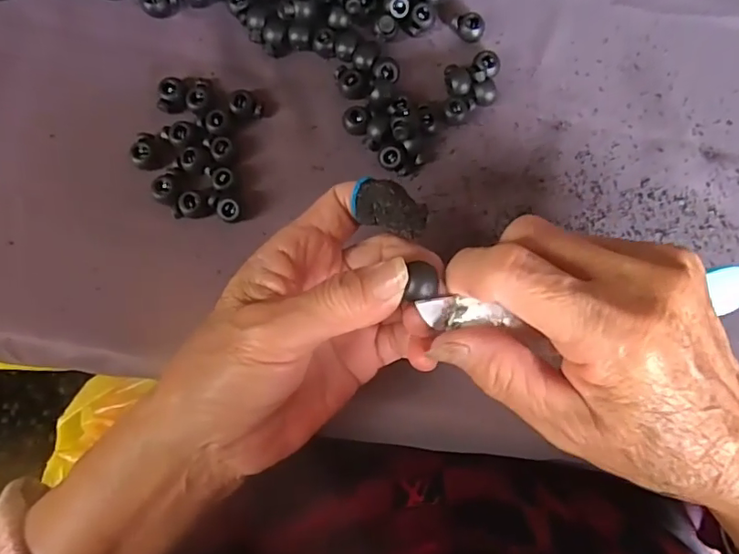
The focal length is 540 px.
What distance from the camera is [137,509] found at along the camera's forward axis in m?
0.218

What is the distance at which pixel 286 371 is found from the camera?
0.201 meters

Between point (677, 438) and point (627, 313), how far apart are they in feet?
0.158

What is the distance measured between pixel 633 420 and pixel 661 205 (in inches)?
7.17

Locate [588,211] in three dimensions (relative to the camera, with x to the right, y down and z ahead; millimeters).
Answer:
(125, -37, 306)

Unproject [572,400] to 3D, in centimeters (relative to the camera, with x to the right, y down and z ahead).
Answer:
(6.9, 4.2, 17.9)

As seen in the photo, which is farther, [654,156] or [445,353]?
[654,156]

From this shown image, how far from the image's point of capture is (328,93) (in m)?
0.317

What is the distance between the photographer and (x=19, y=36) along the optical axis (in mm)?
331

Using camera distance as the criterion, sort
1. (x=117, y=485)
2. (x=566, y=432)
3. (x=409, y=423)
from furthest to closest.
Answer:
(x=409, y=423)
(x=117, y=485)
(x=566, y=432)

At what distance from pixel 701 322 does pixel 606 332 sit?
3.9 centimetres

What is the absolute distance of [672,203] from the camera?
306 millimetres

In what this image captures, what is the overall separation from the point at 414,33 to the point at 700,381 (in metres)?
0.245

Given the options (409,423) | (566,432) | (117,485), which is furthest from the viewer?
(409,423)

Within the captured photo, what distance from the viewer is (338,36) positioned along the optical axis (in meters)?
0.311

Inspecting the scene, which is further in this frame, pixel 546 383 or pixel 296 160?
pixel 296 160

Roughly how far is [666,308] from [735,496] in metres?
0.080

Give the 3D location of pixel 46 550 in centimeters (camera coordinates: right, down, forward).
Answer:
(-12.4, 10.6, 21.5)

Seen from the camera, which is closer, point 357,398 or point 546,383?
point 546,383

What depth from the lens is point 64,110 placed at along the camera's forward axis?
32.0cm

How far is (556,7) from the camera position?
32.8 centimetres

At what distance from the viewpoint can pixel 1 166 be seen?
1.027 ft

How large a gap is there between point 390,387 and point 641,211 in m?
0.175
